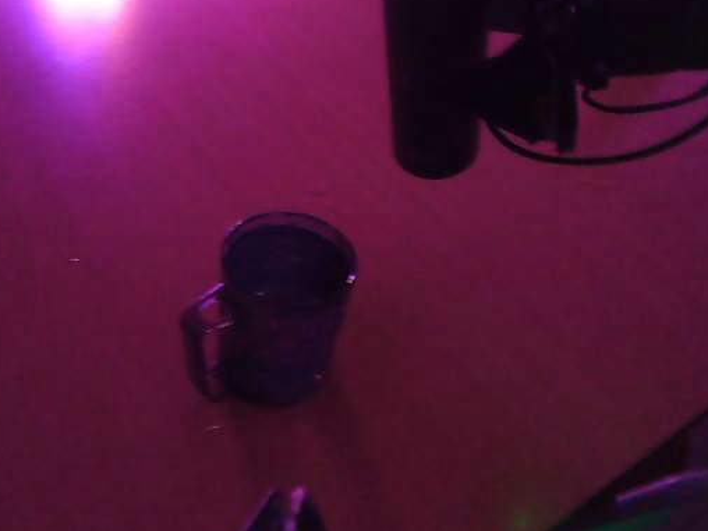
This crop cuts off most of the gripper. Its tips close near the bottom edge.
Estimate the left/right move needed to align the gripper with the flask. Measure in centimetres. From here, 5.9 centimeters to the right.
Estimate the left/right move needed to align the gripper with the cup. Measure in centimetres. From here, 2.9 centimeters to the left.
Estimate how much forward motion is left before the fingertips come level with the cup. Measure in centimetres. Something like 21.8 centimeters.
on the wrist cam picture how far up or down is the flask from where the fingers aim
Measure in centimetres. Go 0.7 centimeters up.
If I'm looking through this camera, how far away is the flask in centimetres? That's 37.2 centimeters.
